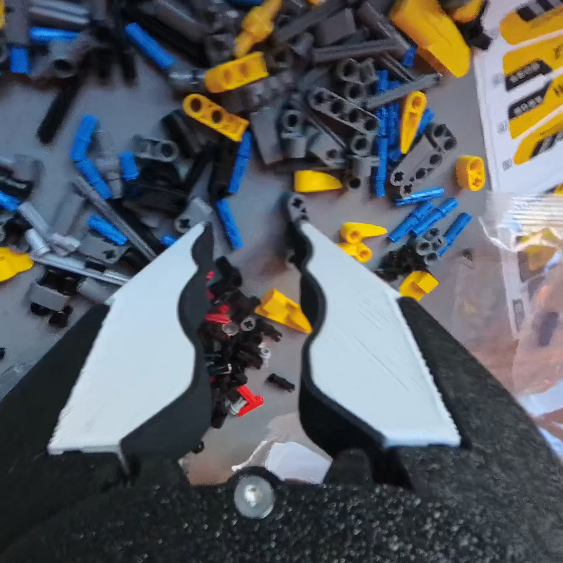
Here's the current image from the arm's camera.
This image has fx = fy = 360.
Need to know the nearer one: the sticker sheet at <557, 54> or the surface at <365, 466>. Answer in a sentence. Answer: The surface at <365, 466> is nearer the lens.
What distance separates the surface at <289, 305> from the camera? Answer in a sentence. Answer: It's roughly 177 millimetres from the lens.
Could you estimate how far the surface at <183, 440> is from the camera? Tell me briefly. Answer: Looks like 72 millimetres.
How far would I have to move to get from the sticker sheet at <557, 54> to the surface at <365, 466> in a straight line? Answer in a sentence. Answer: My estimate is 189 millimetres.
